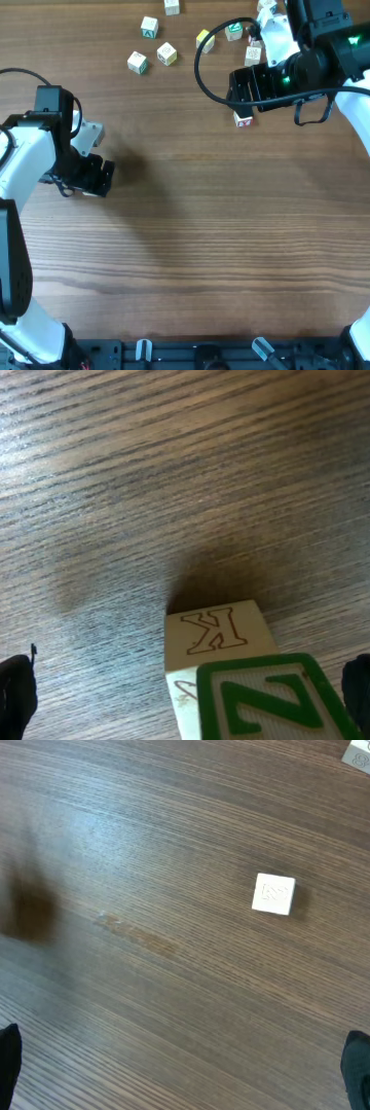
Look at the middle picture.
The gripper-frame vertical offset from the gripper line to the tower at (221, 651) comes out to 8 millimeters up.
